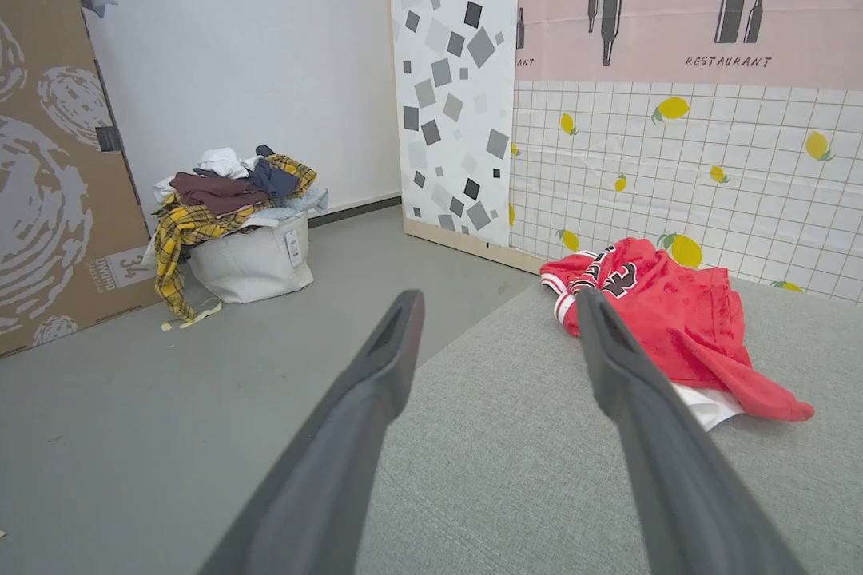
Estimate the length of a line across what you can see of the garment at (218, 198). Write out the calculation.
Real size ~ 10.8 cm
Edges: (217, 216), (221, 177)
Size in pixels = sqrt((221 - 217)**2 + (216 - 177)**2) = 39 px
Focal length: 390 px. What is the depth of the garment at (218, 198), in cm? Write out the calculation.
Depth = focal length * real size / size in pixels = 390 * 10.8 / 39 = 108.0 cm
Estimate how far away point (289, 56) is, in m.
1.513
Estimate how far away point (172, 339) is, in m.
1.062
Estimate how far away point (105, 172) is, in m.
1.043
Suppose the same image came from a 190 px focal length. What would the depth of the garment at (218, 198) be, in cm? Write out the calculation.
Depth = focal length * real size / size in pixels = 190 * 10.8 / 39 = 52.6 cm
